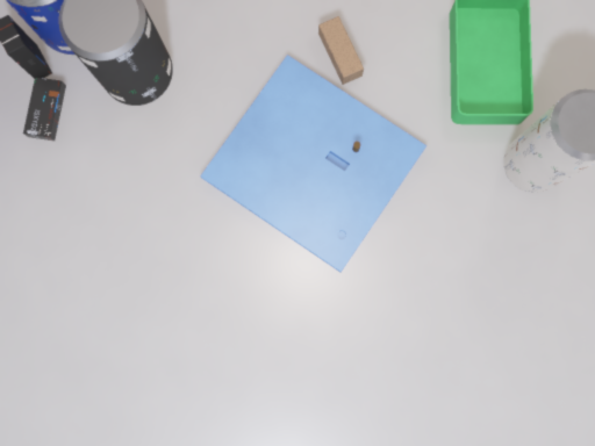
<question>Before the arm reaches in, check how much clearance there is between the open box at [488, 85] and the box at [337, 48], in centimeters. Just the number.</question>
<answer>8.0</answer>
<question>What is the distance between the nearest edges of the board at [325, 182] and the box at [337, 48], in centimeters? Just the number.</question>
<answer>0.7</answer>
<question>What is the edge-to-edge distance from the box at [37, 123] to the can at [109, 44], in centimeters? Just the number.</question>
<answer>3.3</answer>
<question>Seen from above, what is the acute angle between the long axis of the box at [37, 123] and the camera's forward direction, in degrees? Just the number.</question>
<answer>13</answer>
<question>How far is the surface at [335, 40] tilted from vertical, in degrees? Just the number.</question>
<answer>89</answer>
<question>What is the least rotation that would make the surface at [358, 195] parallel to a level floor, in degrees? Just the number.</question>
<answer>0</answer>
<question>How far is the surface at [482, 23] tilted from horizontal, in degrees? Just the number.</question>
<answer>0</answer>
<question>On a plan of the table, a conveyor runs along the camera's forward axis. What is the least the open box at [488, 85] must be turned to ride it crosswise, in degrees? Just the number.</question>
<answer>89</answer>
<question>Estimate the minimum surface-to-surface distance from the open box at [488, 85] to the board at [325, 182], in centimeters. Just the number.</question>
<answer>3.5</answer>
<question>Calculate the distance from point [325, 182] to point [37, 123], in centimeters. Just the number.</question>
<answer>26.2</answer>
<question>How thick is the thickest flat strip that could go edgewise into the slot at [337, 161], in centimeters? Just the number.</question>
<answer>0.8</answer>
